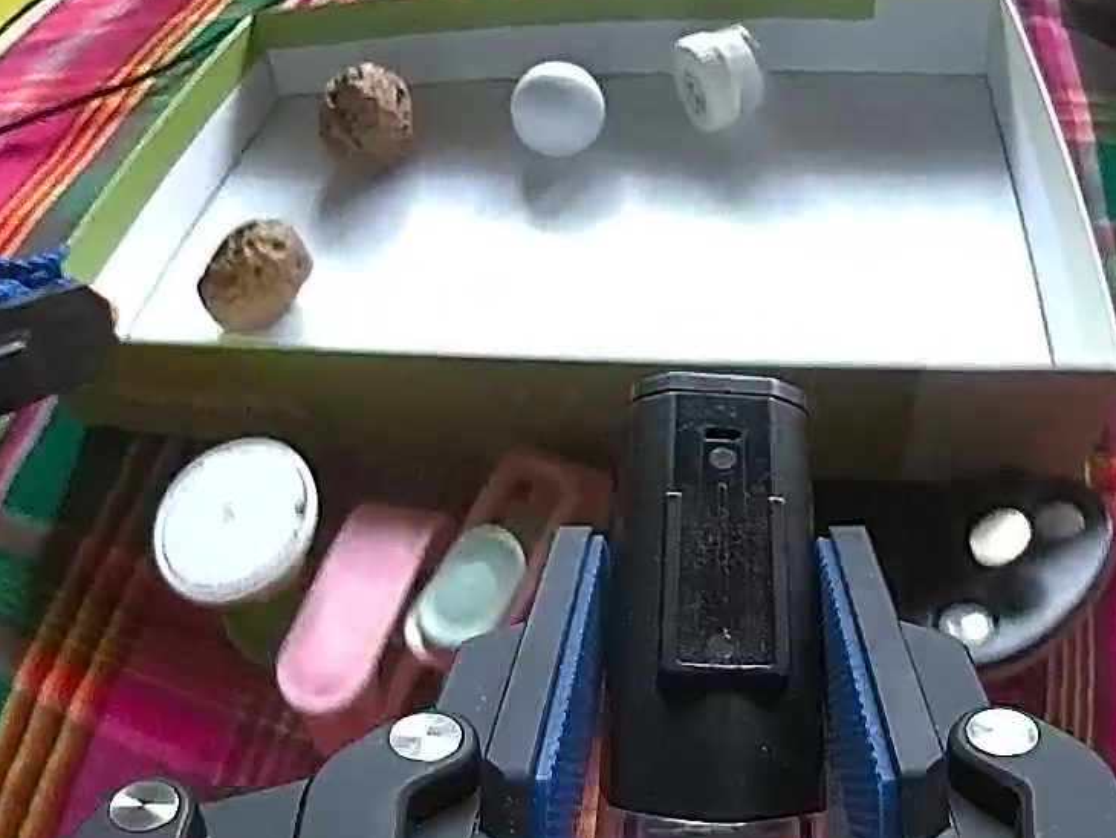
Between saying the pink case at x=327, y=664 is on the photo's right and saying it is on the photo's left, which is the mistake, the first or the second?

the first

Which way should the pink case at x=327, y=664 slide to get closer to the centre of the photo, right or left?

right

